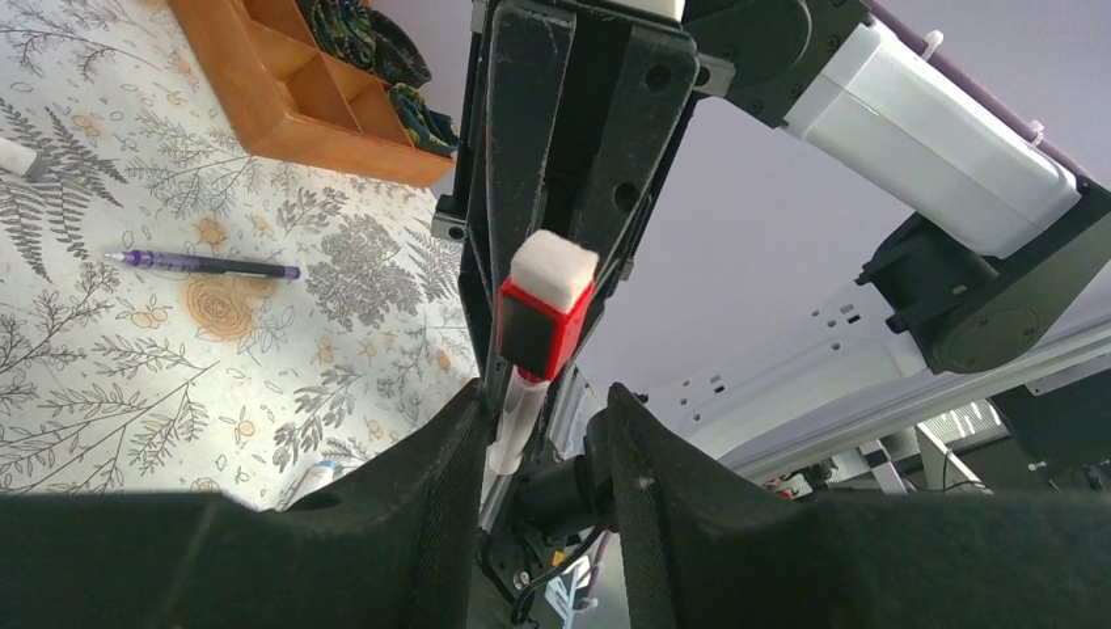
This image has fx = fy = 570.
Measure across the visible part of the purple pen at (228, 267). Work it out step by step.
Real size ≈ 11.8 cm
Opposite edges: (105, 255), (300, 274)
Size in the image = √((300 − 105)² + (274 − 255)²) = 196 px
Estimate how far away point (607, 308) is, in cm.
78.2
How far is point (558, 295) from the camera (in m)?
0.093
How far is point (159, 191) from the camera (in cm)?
33.6
